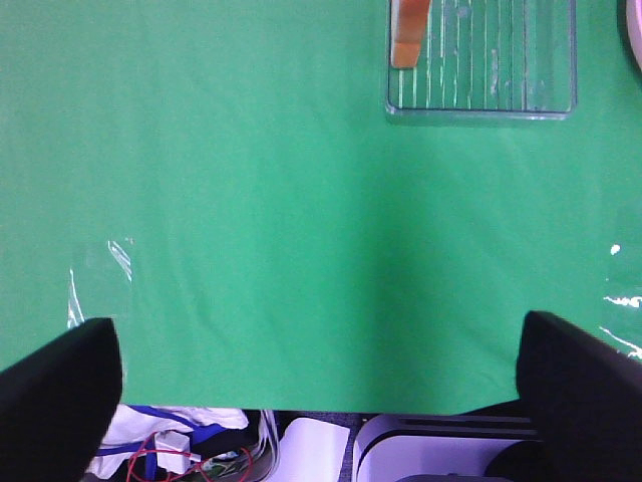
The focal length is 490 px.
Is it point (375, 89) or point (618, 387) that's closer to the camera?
point (618, 387)
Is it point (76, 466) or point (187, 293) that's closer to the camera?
point (76, 466)
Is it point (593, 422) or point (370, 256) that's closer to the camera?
point (593, 422)
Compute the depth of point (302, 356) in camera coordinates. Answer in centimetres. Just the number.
37.9
